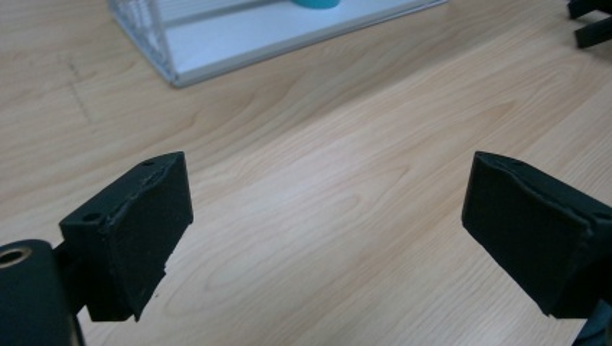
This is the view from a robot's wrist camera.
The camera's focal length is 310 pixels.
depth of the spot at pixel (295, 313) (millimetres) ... 154
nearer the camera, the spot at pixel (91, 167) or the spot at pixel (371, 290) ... spot at pixel (371, 290)
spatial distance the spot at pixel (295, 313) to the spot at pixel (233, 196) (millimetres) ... 80
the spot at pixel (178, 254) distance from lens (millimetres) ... 168
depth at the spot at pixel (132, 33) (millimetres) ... 304
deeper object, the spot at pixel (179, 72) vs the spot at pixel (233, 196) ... spot at pixel (179, 72)
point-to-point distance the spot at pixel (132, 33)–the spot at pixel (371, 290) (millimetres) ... 317
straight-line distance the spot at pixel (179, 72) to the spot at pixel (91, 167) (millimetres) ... 102
